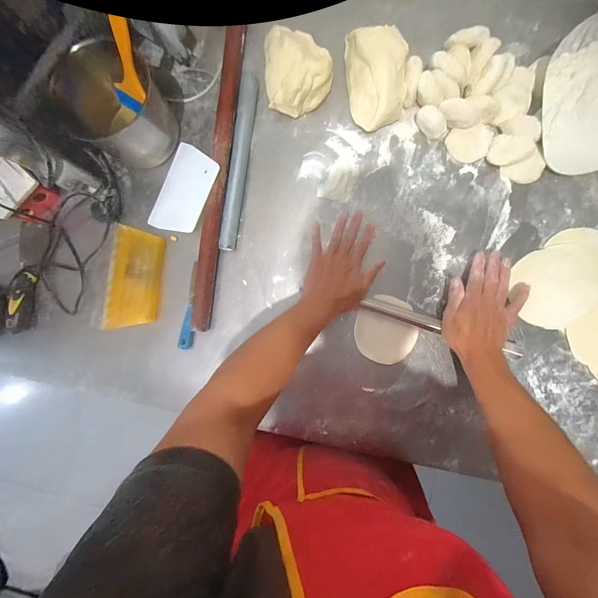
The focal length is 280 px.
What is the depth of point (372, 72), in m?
0.414
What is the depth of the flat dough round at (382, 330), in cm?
46.1
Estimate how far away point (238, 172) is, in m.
0.470
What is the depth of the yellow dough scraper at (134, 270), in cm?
48.9
